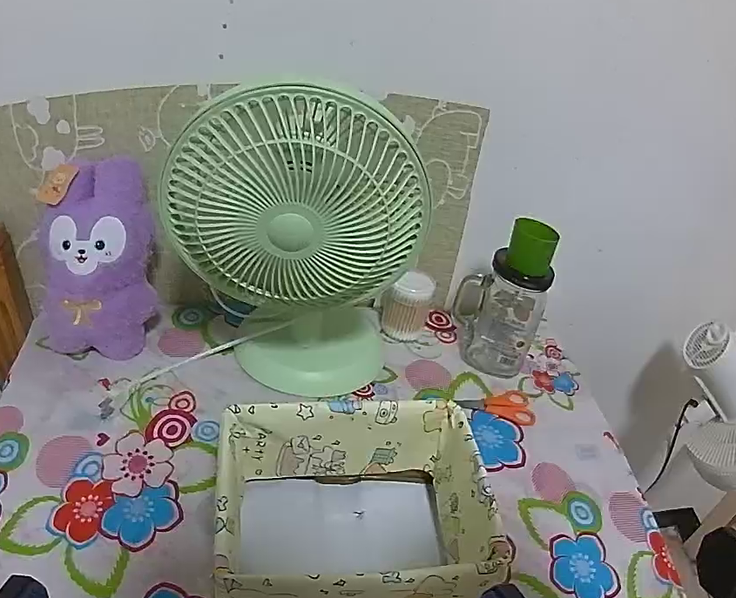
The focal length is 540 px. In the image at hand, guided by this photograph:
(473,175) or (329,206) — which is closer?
(329,206)

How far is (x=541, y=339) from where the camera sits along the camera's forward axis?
0.732 meters

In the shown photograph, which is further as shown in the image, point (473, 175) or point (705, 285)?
point (705, 285)

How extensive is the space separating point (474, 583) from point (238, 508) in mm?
188

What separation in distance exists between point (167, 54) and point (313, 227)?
0.282 meters

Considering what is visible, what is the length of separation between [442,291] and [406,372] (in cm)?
16.8

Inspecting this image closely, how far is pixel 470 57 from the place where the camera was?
571 millimetres

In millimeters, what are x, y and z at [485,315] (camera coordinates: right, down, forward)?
(136, 15, 612)

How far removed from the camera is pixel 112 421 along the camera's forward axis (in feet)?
1.593

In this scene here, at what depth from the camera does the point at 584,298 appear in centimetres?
79.8

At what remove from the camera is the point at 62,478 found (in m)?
0.416

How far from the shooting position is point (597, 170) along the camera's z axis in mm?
679

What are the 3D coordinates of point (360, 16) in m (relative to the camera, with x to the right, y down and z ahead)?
(0.007, -0.308, 0.524)

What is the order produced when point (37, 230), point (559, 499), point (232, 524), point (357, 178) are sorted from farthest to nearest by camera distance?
point (37, 230)
point (559, 499)
point (357, 178)
point (232, 524)

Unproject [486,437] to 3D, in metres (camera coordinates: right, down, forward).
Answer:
(0.130, 0.142, 0.554)

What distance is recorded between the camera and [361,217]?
40.6cm

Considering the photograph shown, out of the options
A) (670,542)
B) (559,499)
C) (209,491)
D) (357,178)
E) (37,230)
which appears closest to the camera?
(357,178)

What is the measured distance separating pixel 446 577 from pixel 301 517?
0.162 metres

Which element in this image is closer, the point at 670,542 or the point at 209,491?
the point at 209,491

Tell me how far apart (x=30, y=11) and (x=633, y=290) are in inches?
35.44

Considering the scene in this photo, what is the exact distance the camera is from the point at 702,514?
53.18 inches

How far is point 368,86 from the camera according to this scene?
1.873ft

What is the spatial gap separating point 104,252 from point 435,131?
0.396 meters
